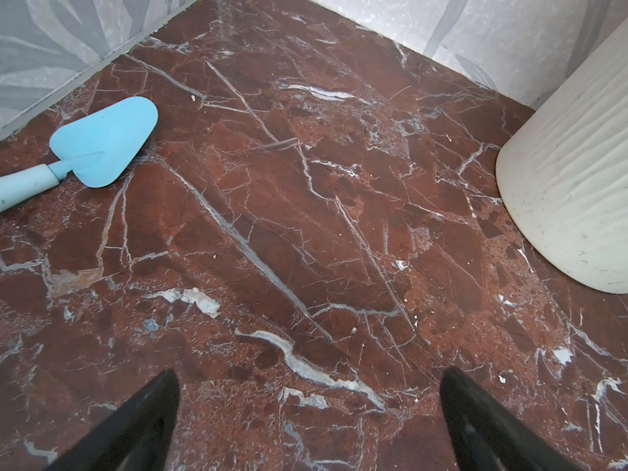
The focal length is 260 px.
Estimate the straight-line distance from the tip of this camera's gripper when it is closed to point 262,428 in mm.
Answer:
120

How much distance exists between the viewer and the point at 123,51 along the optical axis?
30.2 cm

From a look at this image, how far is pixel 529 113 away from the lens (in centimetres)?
42.8

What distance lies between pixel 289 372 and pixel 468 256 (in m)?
0.213

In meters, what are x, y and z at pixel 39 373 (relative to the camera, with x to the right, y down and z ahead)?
(-0.179, 0.084, 0.169)

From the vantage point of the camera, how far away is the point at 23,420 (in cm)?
15.9

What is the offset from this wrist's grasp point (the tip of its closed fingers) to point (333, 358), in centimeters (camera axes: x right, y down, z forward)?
(1.8, 4.1, 11.8)

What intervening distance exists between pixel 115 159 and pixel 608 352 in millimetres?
503

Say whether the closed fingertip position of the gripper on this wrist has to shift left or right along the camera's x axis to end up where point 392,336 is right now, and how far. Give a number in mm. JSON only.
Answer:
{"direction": "right", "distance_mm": 70}

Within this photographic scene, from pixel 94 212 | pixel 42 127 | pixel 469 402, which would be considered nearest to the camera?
pixel 469 402

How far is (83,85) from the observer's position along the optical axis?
26.8 centimetres

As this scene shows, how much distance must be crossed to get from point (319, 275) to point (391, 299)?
6.9 cm

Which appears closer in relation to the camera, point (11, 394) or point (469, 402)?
point (469, 402)

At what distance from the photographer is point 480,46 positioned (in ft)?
1.424

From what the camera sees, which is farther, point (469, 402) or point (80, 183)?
point (80, 183)

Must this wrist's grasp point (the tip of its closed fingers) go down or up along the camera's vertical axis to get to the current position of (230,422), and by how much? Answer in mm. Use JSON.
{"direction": "down", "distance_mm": 69}

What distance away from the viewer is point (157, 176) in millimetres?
245

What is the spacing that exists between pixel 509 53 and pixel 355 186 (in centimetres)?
37.4

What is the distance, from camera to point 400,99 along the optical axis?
1.222 feet

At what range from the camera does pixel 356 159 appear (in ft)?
1.008

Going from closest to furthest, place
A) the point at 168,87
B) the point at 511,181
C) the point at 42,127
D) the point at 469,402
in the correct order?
the point at 469,402 < the point at 42,127 < the point at 168,87 < the point at 511,181

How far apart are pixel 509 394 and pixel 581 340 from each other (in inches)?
4.35

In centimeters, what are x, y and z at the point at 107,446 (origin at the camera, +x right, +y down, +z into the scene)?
(-5.0, 4.8, 6.3)

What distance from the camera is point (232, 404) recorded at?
0.185 metres

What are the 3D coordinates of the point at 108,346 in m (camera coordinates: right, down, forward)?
(-0.144, 0.073, 0.183)

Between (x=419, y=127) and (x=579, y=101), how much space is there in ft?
0.495

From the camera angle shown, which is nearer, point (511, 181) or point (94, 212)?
point (94, 212)
